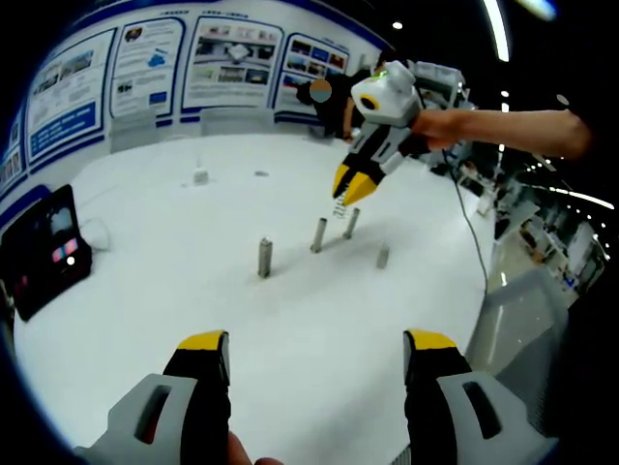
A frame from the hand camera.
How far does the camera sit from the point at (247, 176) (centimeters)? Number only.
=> 49.8
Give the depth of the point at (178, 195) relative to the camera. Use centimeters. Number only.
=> 36.9
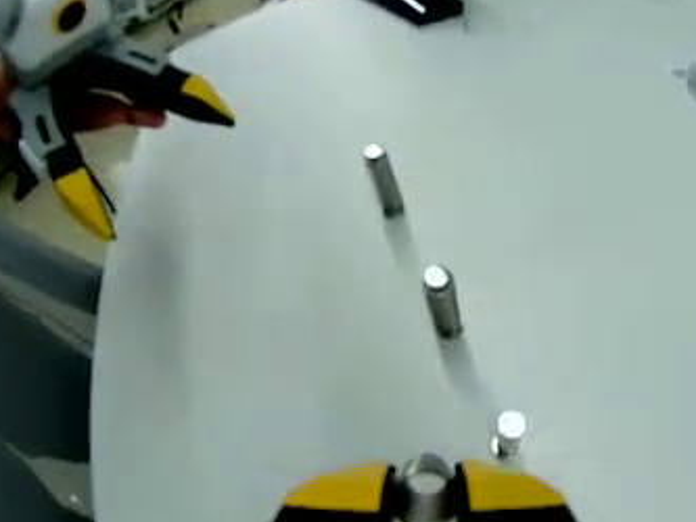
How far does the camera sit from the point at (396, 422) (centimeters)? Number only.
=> 22.5
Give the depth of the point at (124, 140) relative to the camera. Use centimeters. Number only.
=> 216.4
